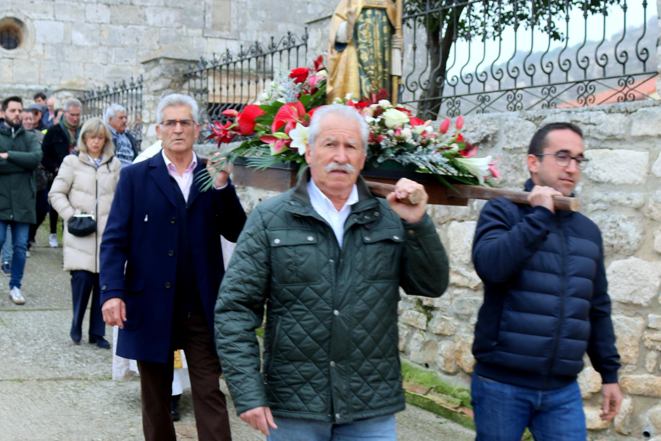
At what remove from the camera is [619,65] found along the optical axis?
19.2 feet

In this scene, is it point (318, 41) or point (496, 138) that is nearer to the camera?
point (496, 138)

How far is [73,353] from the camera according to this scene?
23.2ft

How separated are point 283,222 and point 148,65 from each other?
34.2 ft

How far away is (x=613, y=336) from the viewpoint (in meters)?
3.51

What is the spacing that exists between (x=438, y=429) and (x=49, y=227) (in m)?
8.46

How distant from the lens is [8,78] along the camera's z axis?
18859 millimetres

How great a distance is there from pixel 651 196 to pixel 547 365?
243cm

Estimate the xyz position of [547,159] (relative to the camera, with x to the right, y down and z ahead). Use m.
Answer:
(0.78, -0.22, 3.37)

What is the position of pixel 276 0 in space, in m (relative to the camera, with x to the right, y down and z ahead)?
(-1.48, -6.01, 25.64)

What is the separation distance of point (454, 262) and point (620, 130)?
1523mm

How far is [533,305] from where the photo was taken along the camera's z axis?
10.8 ft

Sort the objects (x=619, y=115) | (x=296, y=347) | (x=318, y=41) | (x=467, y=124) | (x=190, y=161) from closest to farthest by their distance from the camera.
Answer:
1. (x=296, y=347)
2. (x=190, y=161)
3. (x=619, y=115)
4. (x=467, y=124)
5. (x=318, y=41)

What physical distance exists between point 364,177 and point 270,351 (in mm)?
916

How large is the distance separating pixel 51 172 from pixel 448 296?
576 centimetres

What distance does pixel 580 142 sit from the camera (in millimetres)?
3331

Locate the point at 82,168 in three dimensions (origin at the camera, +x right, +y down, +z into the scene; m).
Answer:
(-1.88, -0.39, 7.07)

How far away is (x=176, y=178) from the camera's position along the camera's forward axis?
14.8ft

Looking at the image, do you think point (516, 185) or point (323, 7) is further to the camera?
point (323, 7)

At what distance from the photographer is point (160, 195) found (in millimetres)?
4416

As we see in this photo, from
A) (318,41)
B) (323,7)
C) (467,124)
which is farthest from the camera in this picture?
(323,7)

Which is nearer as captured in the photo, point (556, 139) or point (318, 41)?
point (556, 139)

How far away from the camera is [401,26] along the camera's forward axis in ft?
17.1
